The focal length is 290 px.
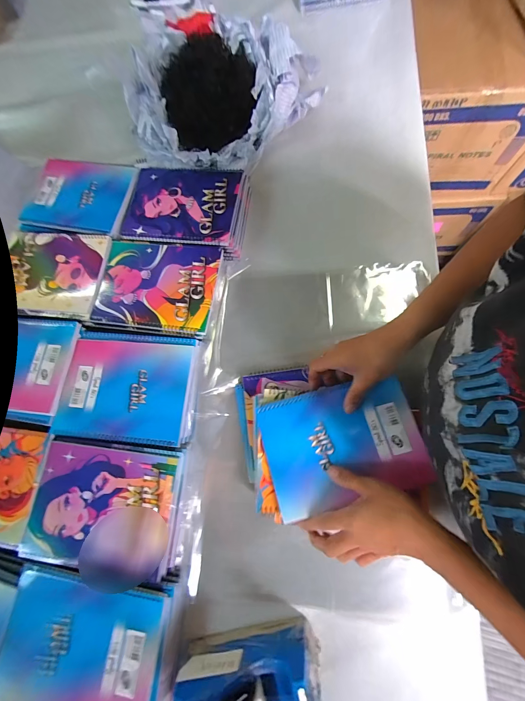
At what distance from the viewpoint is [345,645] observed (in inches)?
14.29

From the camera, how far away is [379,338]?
0.342 meters

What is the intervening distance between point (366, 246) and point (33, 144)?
78.9cm

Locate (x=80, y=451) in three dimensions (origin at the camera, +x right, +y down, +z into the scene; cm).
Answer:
(-26.0, 14.5, 41.1)

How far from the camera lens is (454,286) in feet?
1.021

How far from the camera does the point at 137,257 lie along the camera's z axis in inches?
19.28

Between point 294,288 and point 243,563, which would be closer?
point 243,563

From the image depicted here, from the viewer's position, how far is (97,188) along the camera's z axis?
0.540 meters

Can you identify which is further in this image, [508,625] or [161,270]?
[161,270]

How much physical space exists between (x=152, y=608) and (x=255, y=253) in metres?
0.529

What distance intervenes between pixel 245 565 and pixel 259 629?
7.5 cm

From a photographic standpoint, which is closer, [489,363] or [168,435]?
[489,363]

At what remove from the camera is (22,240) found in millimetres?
527

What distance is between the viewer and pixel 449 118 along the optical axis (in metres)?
0.653

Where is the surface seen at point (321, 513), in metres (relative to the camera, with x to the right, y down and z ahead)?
(0.072, 0.199, 0.352)

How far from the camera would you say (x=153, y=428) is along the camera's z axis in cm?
40.8

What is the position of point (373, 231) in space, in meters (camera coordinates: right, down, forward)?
(0.194, -0.208, 0.502)

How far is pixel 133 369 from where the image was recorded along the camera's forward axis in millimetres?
437

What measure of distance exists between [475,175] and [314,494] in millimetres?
953

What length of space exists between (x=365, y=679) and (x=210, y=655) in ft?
0.637

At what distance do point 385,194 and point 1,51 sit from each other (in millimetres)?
1199

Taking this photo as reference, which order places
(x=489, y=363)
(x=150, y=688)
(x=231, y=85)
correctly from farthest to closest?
(x=231, y=85) > (x=150, y=688) > (x=489, y=363)

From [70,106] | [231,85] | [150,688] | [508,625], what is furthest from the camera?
[70,106]
